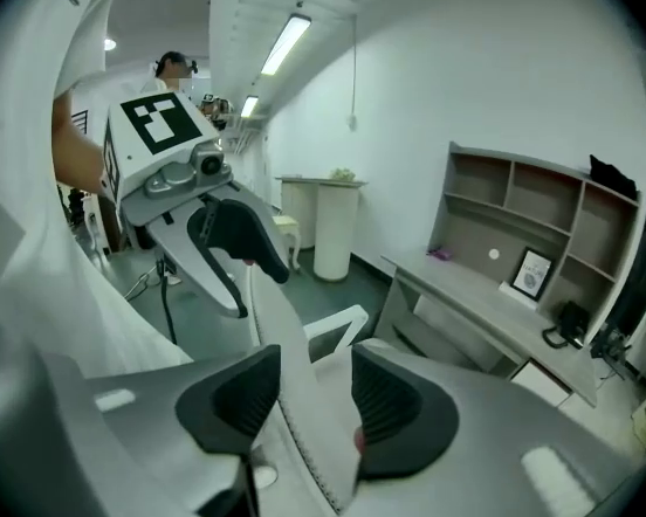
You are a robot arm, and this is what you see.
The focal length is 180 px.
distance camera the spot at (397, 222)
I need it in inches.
47.8in.
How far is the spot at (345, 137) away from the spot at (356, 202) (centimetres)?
81.6cm.
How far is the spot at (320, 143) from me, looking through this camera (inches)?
74.1in.
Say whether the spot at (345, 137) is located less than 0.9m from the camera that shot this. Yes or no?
No.
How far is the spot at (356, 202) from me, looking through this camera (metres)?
1.210m.
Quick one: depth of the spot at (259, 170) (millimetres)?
4852mm.
